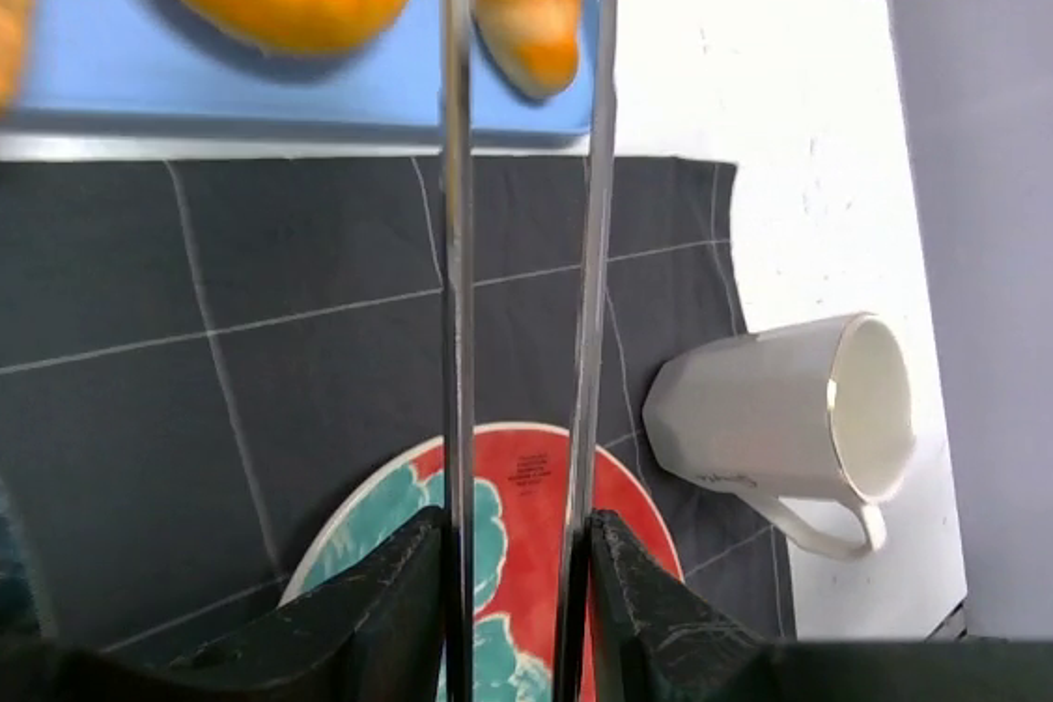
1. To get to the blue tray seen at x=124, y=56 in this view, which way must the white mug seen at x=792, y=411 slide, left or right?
left
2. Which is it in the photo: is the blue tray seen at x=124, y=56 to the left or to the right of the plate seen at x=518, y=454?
left
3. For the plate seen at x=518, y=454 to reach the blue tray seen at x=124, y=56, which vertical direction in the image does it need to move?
up
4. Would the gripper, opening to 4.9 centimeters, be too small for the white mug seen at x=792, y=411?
Yes
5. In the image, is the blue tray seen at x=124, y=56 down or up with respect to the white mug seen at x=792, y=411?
up
